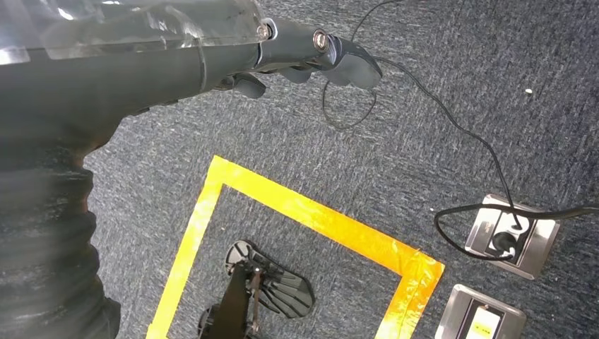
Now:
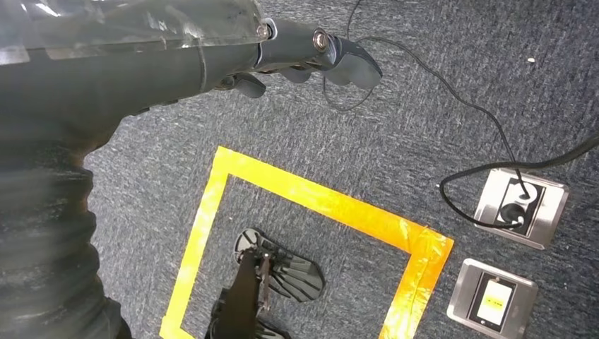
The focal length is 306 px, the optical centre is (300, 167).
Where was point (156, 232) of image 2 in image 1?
[146, 238]
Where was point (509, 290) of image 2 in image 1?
[497, 318]
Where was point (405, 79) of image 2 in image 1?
[404, 101]
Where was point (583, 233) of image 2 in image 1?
[572, 266]
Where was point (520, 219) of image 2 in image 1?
[511, 250]
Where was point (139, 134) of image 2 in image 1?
[134, 137]
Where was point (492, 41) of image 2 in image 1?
[492, 69]
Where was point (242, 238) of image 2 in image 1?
[234, 250]
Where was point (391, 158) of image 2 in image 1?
[387, 179]
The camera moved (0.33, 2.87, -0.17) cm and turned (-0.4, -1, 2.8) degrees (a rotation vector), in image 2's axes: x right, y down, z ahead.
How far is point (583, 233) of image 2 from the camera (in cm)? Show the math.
Match in image 1: (572, 266)
Lens distortion: small
Without the rotation = (572, 266) rotated by (0.4, 1, -2.8) degrees = (586, 252)
Disparity in y = 252 - 233 = 19 px
Pixels from centre = 252 - 167 = 85 px
Depth = (focal length * move down - pixels from centre * move ahead) / disparity = (306 * 2.87 - 85 * (-0.17)) / 19 = (878.22 - (-14.45)) / 19 = 892.67 / 19 = 47.0 cm
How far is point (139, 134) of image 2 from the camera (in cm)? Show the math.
Match in image 1: (134, 137)
Lens distortion: small
Without the rotation = (134, 137) rotated by (0.4, 1, -2.8) degrees = (139, 143)
Disparity in y = 143 - 134 = 9 px, too small to triangulate
Depth ~ 90.5 cm
